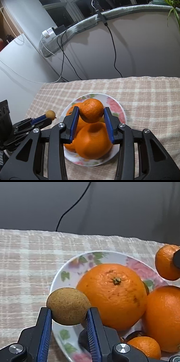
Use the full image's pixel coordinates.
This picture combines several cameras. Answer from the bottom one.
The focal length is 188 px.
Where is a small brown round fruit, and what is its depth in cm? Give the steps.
Position in the image: (68, 310)
Edges: (60, 323), (74, 288)
Span in the image = √((74 - 60)² + (323 - 288)²) = 38 px
True span ≈ 2.5 cm
Distance from the camera = focal length · true span / span in the image = 188 · 2.5 / 38 = 12.4 cm
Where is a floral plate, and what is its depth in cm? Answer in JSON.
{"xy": [70, 273], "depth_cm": 20.3}
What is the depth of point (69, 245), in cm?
28.5
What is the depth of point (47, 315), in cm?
10.8
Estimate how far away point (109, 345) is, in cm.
8.1
